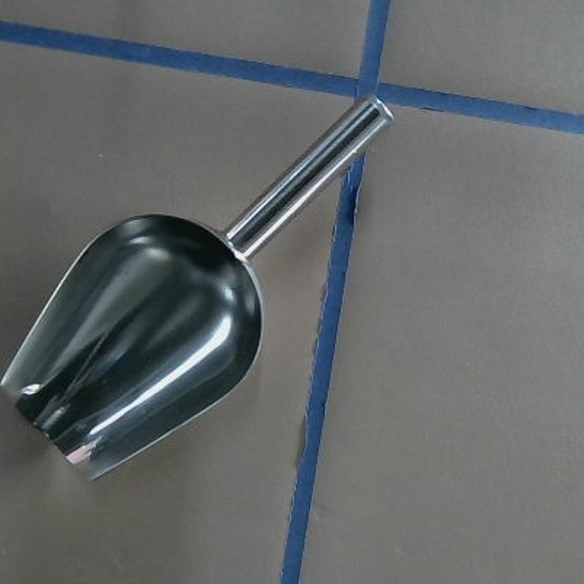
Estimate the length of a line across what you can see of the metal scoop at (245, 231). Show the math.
Real size ≈ 23.5 cm
Opposite edges: (43, 433), (377, 100)
Size in the image = sqrt((377 - 43)^2 + (433 - 100)^2) = 472 px
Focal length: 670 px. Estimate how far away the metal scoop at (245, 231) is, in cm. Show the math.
Distance from the camera = focal length * real size / size in the image = 670 * 23.5 / 472 = 33.4 cm
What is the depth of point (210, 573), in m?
0.367
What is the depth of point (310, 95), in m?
0.359
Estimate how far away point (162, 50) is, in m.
0.355
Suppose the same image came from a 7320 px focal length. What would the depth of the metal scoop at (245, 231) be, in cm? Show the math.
Distance from the camera = focal length * real size / size in the image = 7320 * 23.5 / 472 = 364.4 cm
